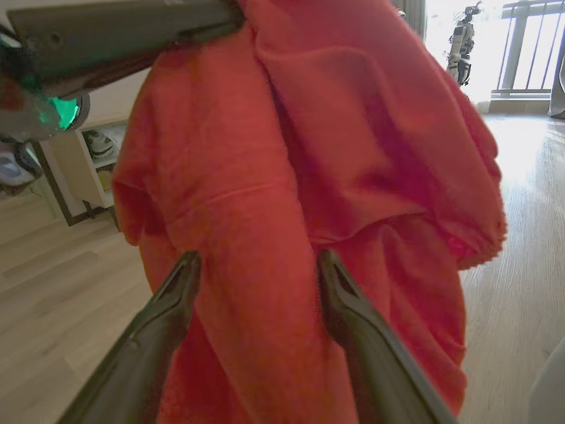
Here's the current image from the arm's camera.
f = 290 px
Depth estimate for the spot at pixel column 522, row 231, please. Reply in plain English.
It's 110.2 centimeters away.
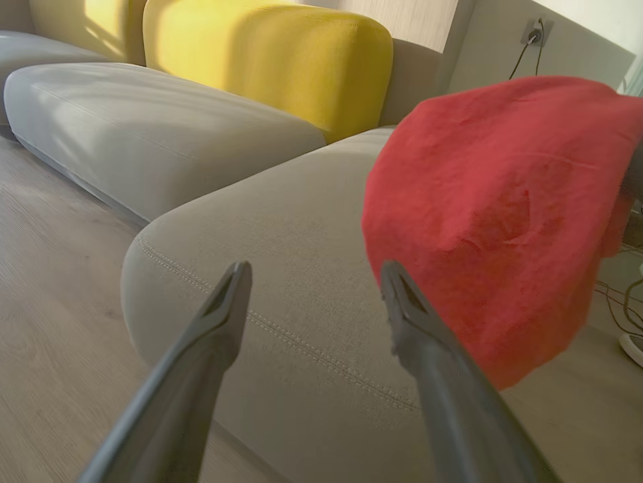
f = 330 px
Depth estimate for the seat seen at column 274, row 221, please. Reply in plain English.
It's 51.0 centimeters away.
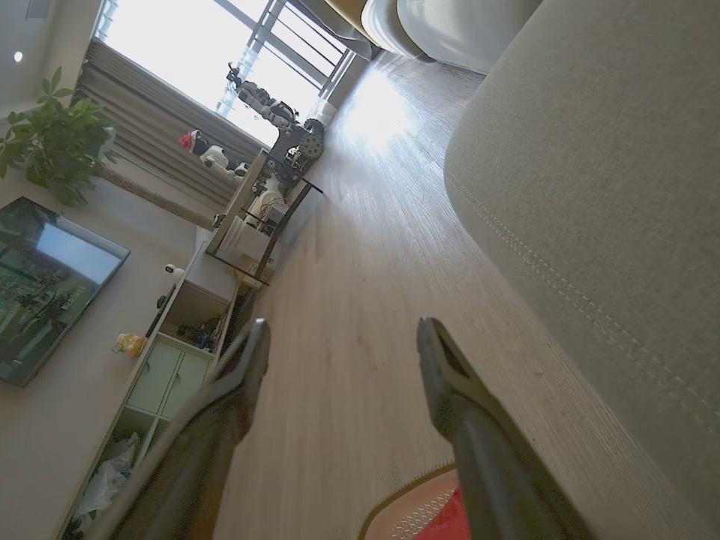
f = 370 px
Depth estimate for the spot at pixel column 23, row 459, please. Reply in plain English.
It's 141.4 centimeters away.
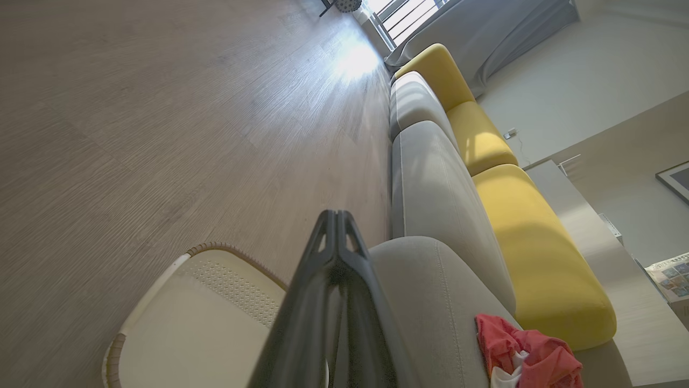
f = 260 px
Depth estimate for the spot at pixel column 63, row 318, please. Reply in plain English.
It's 33.5 centimeters away.
